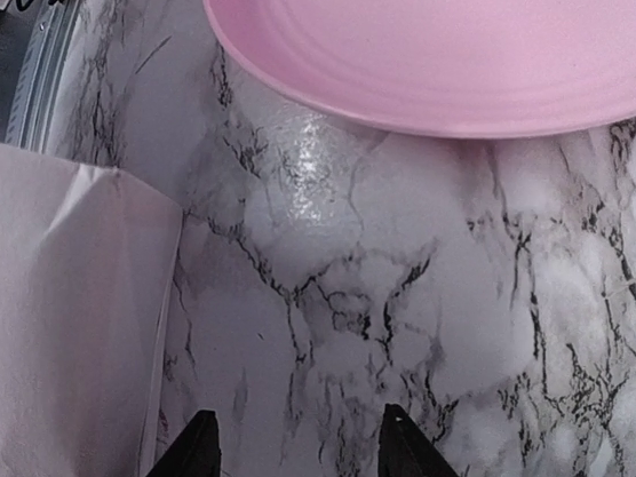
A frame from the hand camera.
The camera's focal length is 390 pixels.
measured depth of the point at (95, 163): 19.0 cm
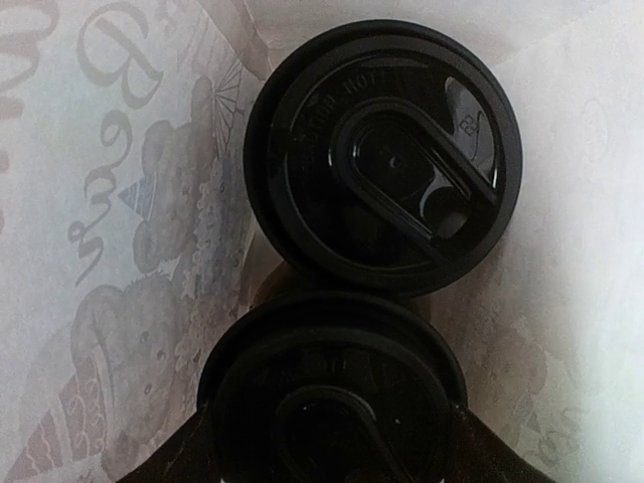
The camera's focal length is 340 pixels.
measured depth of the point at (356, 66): 10.0 cm
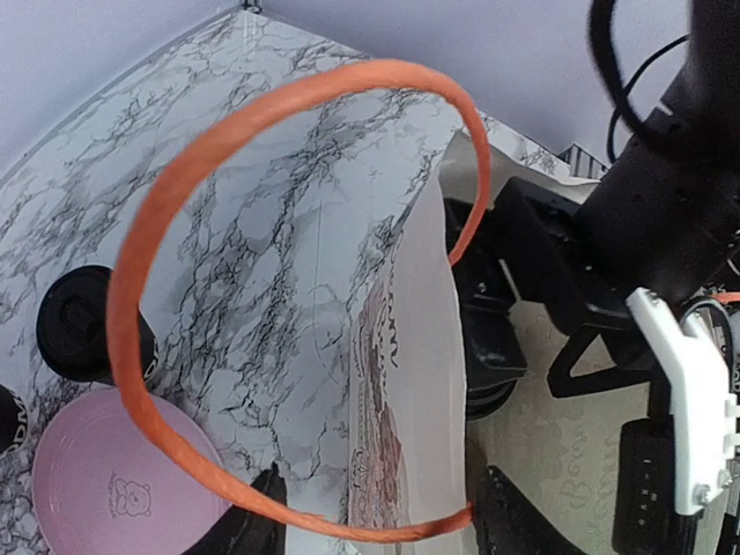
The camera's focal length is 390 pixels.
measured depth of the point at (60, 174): 38.3 cm
